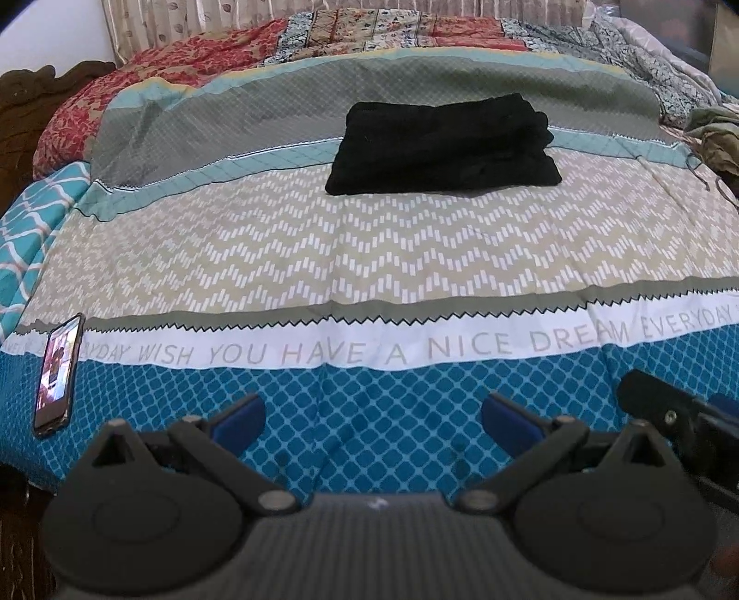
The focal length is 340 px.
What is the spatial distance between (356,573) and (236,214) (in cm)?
40.8

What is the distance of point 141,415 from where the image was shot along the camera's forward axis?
21.5cm

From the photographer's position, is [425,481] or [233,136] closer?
[425,481]

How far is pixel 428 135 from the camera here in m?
0.35

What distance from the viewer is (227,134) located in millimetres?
557

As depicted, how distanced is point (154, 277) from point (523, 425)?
1.243 feet

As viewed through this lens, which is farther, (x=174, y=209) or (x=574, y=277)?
(x=174, y=209)

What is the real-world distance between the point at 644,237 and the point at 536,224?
0.414 feet

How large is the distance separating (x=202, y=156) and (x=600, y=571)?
71.0cm

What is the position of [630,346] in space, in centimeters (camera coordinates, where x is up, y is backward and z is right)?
(-2.2, -20.8, 19.2)

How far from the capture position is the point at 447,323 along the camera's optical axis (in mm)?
249

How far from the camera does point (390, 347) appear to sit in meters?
0.24

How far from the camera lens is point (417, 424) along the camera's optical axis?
20.0cm

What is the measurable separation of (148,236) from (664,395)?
0.54 metres

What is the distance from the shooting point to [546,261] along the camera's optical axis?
27.4cm

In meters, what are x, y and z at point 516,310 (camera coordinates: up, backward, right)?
(0.006, -0.248, 0.106)

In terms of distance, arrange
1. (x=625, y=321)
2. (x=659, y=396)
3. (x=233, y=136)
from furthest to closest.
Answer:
(x=233, y=136) > (x=625, y=321) > (x=659, y=396)

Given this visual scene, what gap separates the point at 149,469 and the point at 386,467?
0.14 m

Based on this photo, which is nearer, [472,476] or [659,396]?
[659,396]

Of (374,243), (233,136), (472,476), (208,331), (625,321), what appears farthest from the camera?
(233,136)

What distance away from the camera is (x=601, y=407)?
0.18 m

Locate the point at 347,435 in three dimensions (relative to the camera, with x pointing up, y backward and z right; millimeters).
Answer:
(-71, -199, -18)

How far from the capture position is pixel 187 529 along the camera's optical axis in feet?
0.15
